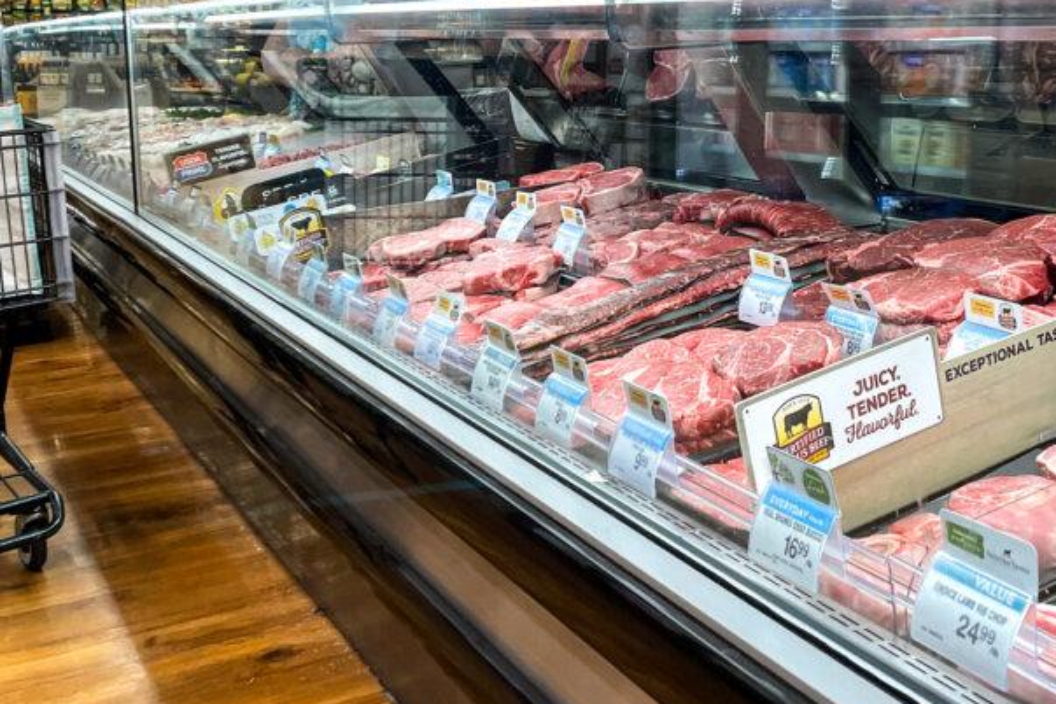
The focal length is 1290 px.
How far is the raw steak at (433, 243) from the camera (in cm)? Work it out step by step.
Opposite edges: (367, 260), (486, 226)
Physical span ≈ 27.6 cm
Apparent span = √((486 − 367)² + (260 − 226)²) = 124 px
Depth = focal length × physical span ÷ apparent span = 1290 × 27.6 ÷ 124 = 287.1 cm
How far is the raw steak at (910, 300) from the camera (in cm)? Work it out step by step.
Opposite edges: (859, 285), (974, 281)
Physical span ≈ 17.6 cm
Apparent span = √((974 − 859)² + (285 − 281)²) = 115 px
Depth = focal length × physical span ÷ apparent span = 1290 × 17.6 ÷ 115 = 197.4 cm
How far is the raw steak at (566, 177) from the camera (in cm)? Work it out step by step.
Opposite edges: (517, 185), (604, 166)
Physical span ≈ 21.9 cm
Apparent span = √((604 − 517)² + (185 − 166)²) = 89 px
Depth = focal length × physical span ÷ apparent span = 1290 × 21.9 ÷ 89 = 317.4 cm
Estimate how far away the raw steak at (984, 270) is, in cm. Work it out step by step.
Opposite edges: (913, 256), (1052, 289)
Physical span ≈ 22.1 cm
Apparent span = √((1052 − 913)² + (289 − 256)²) = 143 px
Depth = focal length × physical span ÷ apparent span = 1290 × 22.1 ÷ 143 = 199.4 cm
